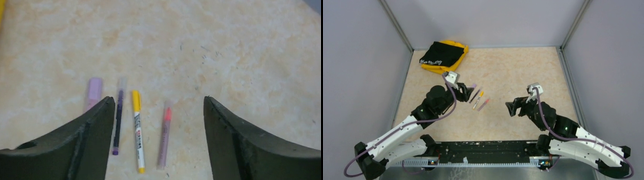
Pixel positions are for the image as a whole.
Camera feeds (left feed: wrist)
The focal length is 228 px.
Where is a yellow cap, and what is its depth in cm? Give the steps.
Pixel: (136, 100)
Edges: (136, 90), (136, 111)
Size in the image = 111 - 90 = 21 px
Physical size ≈ 3.8 cm
Distance = focal length × physical size / size in the image = 228 × 3.8 / 21 = 41.3 cm
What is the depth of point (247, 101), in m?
0.45
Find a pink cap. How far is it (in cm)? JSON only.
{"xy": [167, 114], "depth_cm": 41.2}
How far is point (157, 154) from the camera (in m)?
0.38
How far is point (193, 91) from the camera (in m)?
0.45
